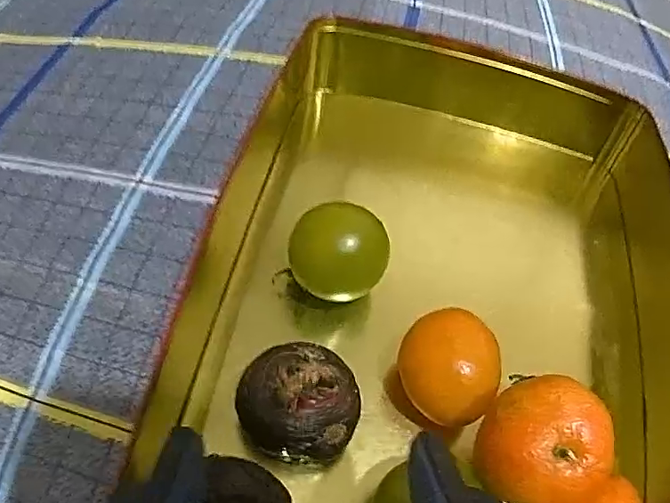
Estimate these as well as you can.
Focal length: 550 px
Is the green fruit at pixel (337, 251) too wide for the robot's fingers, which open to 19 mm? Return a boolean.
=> true
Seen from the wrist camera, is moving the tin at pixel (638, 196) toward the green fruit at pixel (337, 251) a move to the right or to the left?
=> left
